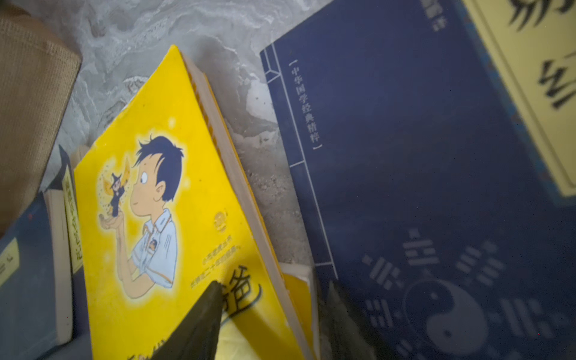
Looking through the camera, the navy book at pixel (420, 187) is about 0.08 m away.
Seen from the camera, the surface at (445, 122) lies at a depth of 0.08 m.
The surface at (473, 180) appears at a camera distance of 0.08 m.
